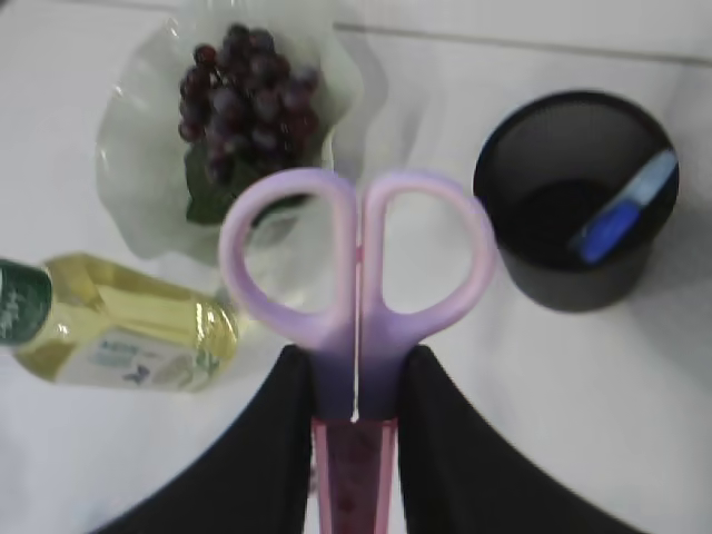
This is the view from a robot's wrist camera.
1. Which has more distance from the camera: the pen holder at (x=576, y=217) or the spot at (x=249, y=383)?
spot at (x=249, y=383)
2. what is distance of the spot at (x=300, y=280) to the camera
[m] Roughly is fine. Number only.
0.40
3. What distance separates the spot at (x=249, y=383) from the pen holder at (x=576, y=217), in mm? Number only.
244
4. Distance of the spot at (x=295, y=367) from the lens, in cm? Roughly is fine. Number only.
10
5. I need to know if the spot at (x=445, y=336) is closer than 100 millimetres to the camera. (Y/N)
N
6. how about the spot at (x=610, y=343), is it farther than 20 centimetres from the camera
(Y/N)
Y
